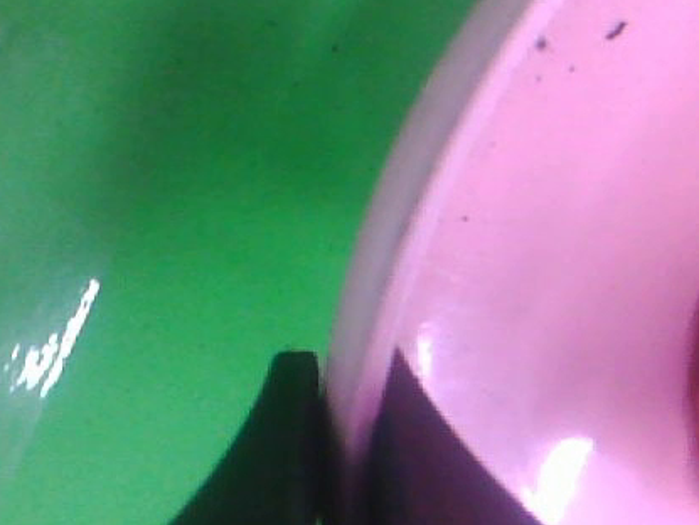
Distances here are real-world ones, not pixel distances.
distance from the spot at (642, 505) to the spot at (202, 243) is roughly 0.107m
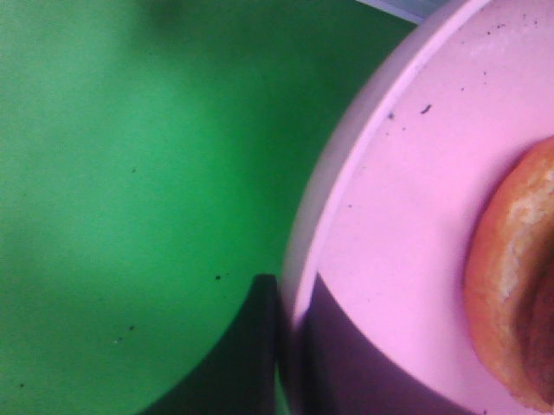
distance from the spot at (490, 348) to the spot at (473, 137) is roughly 0.069m
